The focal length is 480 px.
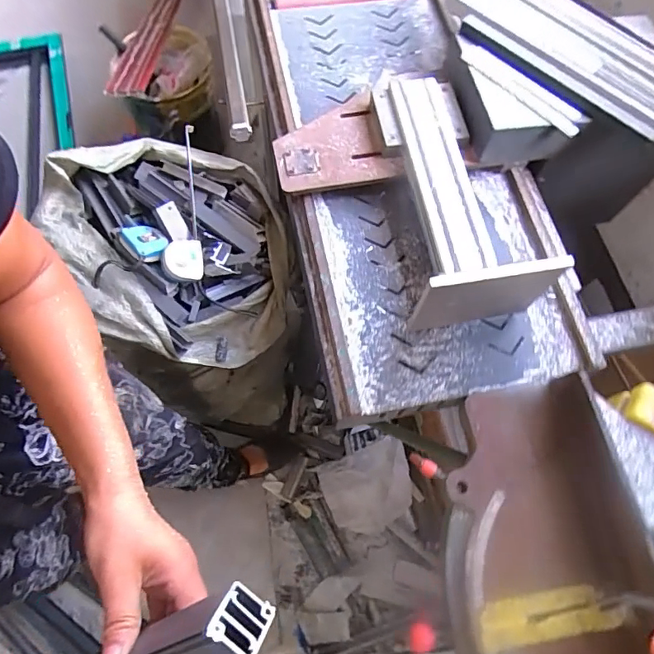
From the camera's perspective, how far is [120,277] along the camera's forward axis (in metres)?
0.807

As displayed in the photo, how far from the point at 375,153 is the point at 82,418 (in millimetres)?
616

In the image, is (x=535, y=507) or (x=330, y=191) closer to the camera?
(x=535, y=507)

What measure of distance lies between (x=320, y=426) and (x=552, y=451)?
725 mm

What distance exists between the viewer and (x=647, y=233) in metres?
1.081

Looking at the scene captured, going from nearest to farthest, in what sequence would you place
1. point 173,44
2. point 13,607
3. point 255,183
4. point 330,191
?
point 330,191, point 255,183, point 13,607, point 173,44

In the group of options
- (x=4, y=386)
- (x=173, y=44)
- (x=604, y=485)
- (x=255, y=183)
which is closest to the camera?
(x=4, y=386)

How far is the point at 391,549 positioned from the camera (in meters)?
1.175

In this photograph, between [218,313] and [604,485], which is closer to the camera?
[604,485]

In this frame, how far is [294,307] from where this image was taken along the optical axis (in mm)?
1471

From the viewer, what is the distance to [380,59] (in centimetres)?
94.9

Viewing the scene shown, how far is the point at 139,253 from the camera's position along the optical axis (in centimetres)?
80.4

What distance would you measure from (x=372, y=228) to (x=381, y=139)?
0.152 metres

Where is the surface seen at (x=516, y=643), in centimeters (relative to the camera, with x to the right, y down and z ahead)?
(22.7, 38.0, 57.4)

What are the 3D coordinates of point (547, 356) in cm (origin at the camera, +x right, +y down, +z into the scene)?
(33.2, 4.4, 71.9)

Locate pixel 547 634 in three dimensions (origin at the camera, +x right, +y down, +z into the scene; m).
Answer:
(0.267, 0.373, 0.579)

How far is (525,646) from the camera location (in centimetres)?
57.5

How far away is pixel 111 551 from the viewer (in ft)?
1.093

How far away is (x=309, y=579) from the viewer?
121.4 centimetres

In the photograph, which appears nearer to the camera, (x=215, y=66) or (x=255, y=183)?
(x=255, y=183)

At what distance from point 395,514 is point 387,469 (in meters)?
0.108

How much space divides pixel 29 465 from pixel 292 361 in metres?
0.918

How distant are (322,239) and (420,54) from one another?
0.475 metres
